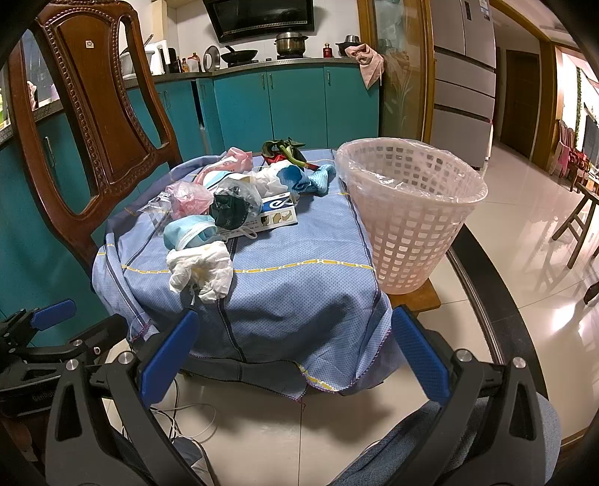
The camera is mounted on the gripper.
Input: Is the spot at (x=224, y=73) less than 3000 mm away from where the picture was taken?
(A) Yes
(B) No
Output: A
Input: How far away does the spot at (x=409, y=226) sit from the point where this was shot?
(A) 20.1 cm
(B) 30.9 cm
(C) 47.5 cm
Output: B
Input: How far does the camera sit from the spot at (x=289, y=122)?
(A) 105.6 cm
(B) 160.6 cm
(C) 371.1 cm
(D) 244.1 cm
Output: B
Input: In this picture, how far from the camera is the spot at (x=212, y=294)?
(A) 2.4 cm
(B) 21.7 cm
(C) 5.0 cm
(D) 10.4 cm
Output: B
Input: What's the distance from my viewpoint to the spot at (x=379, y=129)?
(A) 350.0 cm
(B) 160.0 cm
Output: B
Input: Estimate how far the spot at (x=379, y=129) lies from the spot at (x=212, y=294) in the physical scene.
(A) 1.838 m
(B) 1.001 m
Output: A
